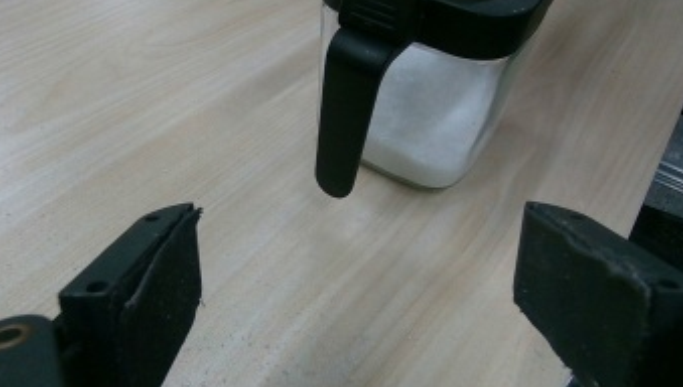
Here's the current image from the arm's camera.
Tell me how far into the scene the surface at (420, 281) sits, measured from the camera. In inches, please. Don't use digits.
Seven inches
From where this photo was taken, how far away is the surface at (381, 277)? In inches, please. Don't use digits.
Seven inches
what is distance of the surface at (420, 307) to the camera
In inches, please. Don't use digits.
Six inches
